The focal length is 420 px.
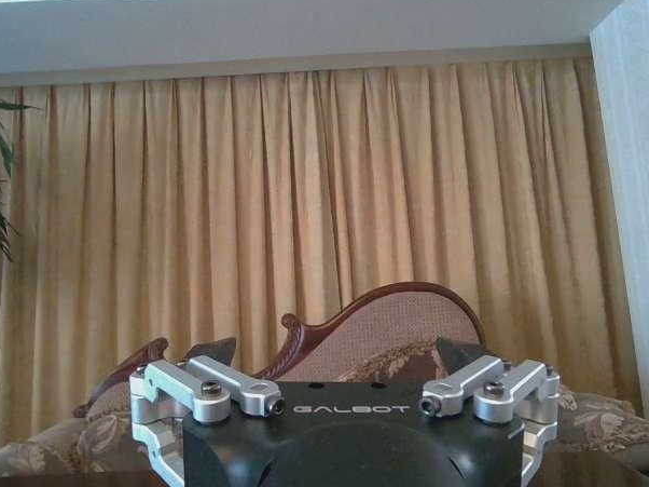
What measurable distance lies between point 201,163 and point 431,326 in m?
1.554

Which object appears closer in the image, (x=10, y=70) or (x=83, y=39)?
(x=83, y=39)

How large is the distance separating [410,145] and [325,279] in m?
0.926

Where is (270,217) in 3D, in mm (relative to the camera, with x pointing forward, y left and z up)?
(2368, 305, 145)

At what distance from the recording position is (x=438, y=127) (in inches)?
97.41

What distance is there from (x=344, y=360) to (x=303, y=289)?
670 millimetres

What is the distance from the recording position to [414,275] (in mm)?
2330

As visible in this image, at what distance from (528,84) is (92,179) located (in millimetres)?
2608

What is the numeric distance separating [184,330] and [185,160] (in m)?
0.964

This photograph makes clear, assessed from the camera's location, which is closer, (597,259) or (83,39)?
(83,39)

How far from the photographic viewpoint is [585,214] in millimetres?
2391

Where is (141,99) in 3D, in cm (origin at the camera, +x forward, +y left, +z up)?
(245.8, 107.4, 84.4)

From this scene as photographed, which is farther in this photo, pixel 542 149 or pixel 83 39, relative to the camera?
pixel 542 149

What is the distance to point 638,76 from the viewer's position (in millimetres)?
1803

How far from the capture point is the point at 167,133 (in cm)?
242.3

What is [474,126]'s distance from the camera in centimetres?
247.4

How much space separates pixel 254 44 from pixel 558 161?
1817mm

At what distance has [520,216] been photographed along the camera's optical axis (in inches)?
94.23

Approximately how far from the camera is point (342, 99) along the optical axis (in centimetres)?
248.3

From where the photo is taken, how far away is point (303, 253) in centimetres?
231.1

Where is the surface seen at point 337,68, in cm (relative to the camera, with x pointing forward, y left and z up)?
(248.9, -7.9, 102.8)
